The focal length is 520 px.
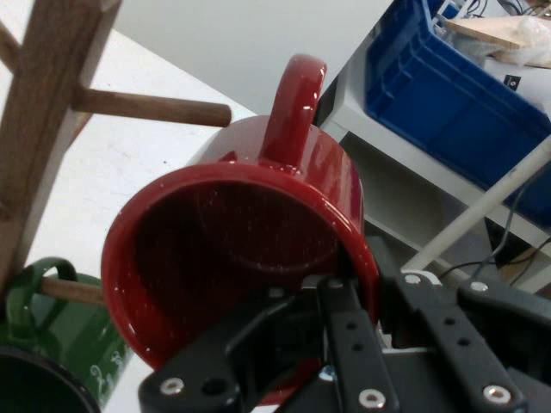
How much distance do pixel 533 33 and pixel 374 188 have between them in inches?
22.09

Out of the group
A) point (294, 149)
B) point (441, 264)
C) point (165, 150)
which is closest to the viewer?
point (294, 149)

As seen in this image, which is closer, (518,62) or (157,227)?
(157,227)

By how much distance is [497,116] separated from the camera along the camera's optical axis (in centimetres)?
112.4

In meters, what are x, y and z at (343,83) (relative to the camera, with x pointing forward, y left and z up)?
(1.221, -0.159, 0.286)

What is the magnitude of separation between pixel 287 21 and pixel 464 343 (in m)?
0.97

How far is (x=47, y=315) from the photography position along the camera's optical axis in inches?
10.47

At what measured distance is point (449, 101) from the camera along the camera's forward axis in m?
1.11

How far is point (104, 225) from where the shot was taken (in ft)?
1.56

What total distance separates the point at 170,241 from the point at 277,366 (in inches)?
3.34

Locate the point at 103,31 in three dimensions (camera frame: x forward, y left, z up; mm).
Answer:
(183, 60, 61)

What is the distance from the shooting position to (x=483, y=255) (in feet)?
5.21

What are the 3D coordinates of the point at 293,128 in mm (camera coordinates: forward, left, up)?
(154, -5, 23)

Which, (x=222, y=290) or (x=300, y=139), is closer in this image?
(x=300, y=139)

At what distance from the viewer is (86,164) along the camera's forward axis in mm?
511

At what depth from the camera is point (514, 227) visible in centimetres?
128.2

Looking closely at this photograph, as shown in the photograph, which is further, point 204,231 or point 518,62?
point 518,62

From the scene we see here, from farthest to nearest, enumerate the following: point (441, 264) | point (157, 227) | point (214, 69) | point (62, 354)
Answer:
point (441, 264), point (214, 69), point (62, 354), point (157, 227)

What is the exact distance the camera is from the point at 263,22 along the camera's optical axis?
1007mm

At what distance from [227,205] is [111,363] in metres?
0.12

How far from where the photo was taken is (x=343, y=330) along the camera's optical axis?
0.385 ft

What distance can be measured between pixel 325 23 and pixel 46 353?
893 millimetres

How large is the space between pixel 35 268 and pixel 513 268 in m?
1.52
